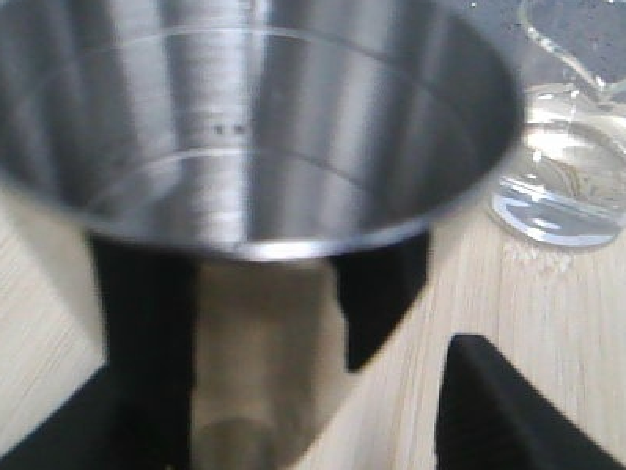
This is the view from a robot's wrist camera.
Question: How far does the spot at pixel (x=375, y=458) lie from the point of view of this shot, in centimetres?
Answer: 17

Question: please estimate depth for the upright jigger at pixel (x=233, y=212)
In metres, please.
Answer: 0.10

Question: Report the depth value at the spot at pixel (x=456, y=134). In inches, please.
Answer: 3

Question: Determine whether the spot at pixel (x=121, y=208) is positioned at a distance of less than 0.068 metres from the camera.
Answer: no

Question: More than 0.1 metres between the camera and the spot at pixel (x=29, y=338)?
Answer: yes

